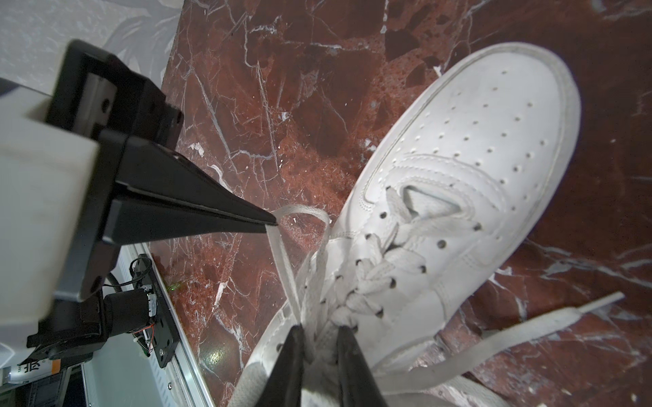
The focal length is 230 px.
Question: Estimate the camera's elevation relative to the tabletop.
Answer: 18.1 cm.

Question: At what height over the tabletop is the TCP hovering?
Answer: 10.2 cm.

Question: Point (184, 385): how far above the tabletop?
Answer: 0.0 cm.

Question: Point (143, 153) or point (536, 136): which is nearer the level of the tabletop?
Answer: Point (536, 136).

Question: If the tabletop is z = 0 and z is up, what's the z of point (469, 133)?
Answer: 6.0 cm.

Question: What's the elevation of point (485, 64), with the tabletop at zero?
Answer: 5.1 cm.

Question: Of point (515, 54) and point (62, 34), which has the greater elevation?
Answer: Point (62, 34).

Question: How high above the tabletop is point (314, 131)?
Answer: 0.0 cm.

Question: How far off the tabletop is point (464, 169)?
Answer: 6.6 cm.

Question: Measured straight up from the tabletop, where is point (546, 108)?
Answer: 5.2 cm.

